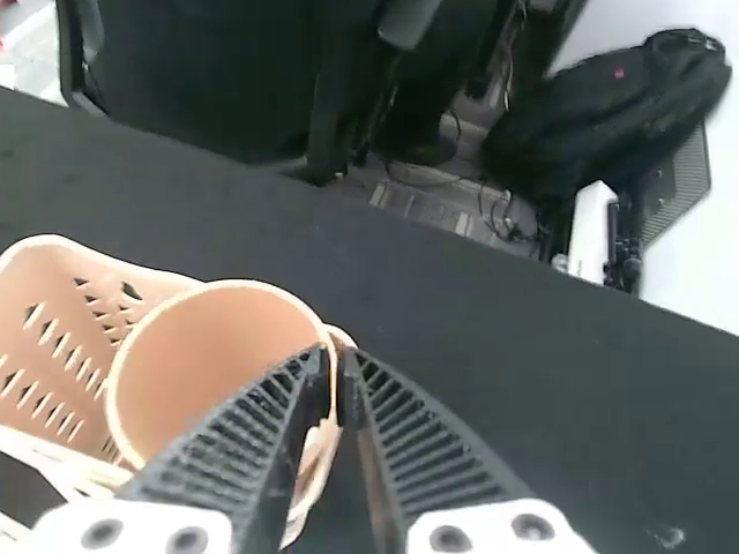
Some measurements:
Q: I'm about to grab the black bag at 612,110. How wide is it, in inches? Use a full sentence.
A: The width of the black bag at 612,110 is 11 inches.
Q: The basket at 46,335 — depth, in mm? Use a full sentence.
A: The basket at 46,335 lies at roughly 229 millimetres from the camera.
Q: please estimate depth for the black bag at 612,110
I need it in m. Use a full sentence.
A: In this image, the depth of the black bag at 612,110 is roughly 1.07 metres.
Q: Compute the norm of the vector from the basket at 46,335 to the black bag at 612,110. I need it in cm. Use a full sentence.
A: The basket at 46,335 and the black bag at 612,110 are 111 centimetres apart.
